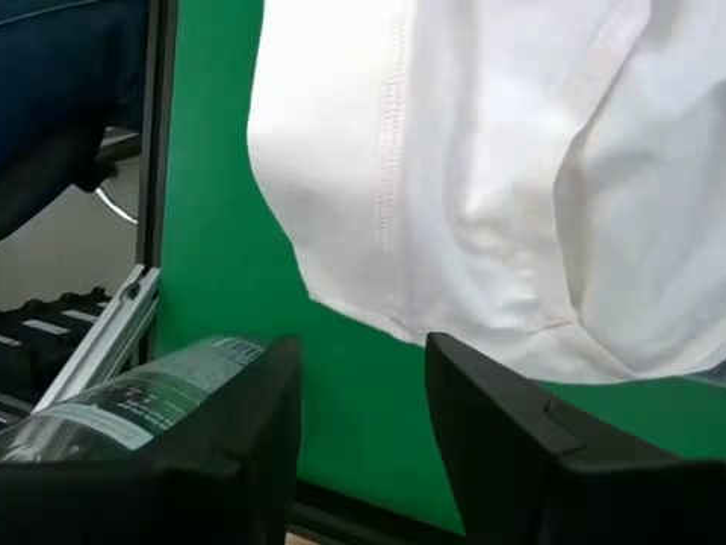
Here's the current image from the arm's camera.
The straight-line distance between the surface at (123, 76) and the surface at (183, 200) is 12.3 inches.
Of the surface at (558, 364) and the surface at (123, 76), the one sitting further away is the surface at (123, 76).
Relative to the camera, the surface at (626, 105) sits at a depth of 5.0 inches.
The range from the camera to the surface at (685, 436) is 8.9 inches.
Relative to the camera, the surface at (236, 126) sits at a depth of 10.2 inches.
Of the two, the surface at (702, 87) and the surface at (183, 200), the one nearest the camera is the surface at (702, 87).
